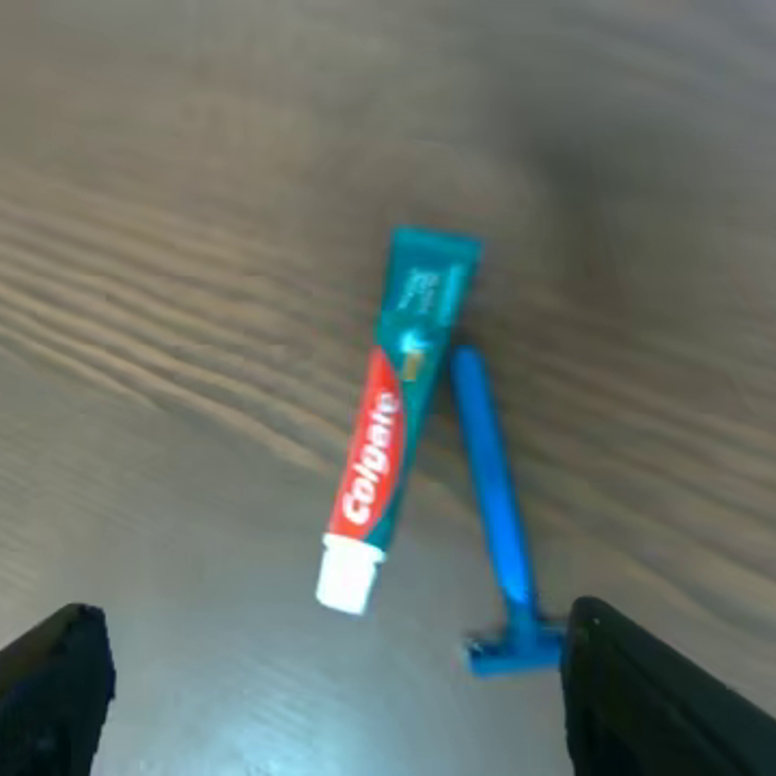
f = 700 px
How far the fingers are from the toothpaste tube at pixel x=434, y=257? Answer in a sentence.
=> The toothpaste tube at pixel x=434, y=257 is located 7.9 in from the end effector's fingertips.
